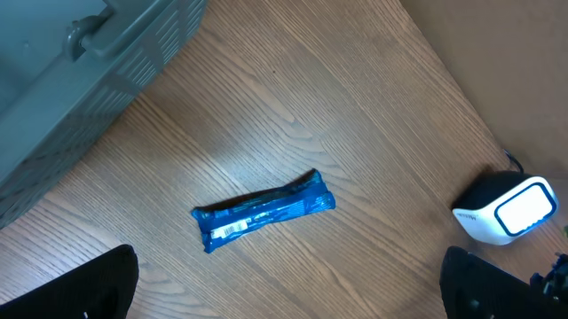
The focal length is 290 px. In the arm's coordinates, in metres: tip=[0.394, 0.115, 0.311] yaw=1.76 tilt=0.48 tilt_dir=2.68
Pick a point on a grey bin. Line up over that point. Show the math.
Grey bin: pixel (80, 66)
Where the gripper would land: (216, 165)
Offset right in the picture ~ -0.089 m
Offset up in the picture ~ 0.081 m
Picture right, in the arm's axes = (cos(yaw), sin(yaw)) = (cos(1.76), sin(1.76)) = (-0.188, 0.982)
Picture up, in the arm's axes = (-sin(yaw), cos(yaw)) = (-0.982, -0.188)
Move = offset right * picture right + offset up * picture up = -0.089 * (-0.188, 0.982) + 0.081 * (-0.982, -0.188) = (-0.063, -0.103) m
New position = tip + move = (0.394, 0.115) + (-0.063, -0.103) = (0.331, 0.012) m
Distance to move = sqrt((-0.063)**2 + (-0.103)**2) = 0.121 m
Lined up before moving (within 0.02 m)? 0.121 >= 0.02, so no
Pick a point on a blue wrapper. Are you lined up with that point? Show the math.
Blue wrapper: pixel (233, 217)
Where the gripper would land: (216, 165)
Offset right in the picture ~ 0.019 m
Offset up in the picture ~ -0.065 m
Picture right, in the arm's axes = (cos(yaw), sin(yaw)) = (cos(1.76), sin(1.76)) = (-0.188, 0.982)
Picture up, in the arm's axes = (-sin(yaw), cos(yaw)) = (-0.982, -0.188)
Move = offset right * picture right + offset up * picture up = 0.019 * (-0.188, 0.982) + (-0.065) * (-0.982, -0.188) = (0.060, 0.031) m
New position = tip + move = (0.394, 0.115) + (0.060, 0.031) = (0.454, 0.146) m
Distance to move = sqrt(0.060**2 + 0.031**2) = 0.068 m
Lined up (within 0.02 m)? 0.068 >= 0.02, so no
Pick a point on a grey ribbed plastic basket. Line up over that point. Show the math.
Grey ribbed plastic basket: pixel (59, 114)
Where the gripper would land: (216, 165)
Offset right in the picture ~ -0.101 m
Offset up in the picture ~ 0.053 m
Picture right, in the arm's axes = (cos(yaw), sin(yaw)) = (cos(1.76), sin(1.76)) = (-0.188, 0.982)
Picture up, in the arm's axes = (-sin(yaw), cos(yaw)) = (-0.982, -0.188)
Move = offset right * picture right + offset up * picture up = -0.101 * (-0.188, 0.982) + 0.053 * (-0.982, -0.188) = (-0.033, -0.109) m
New position = tip + move = (0.394, 0.115) + (-0.033, -0.109) = (0.361, 0.006) m
Distance to move = sqrt((-0.033)**2 + (-0.109)**2) = 0.114 m
Lined up before moving (within 0.02 m)? 0.114 >= 0.02, so no
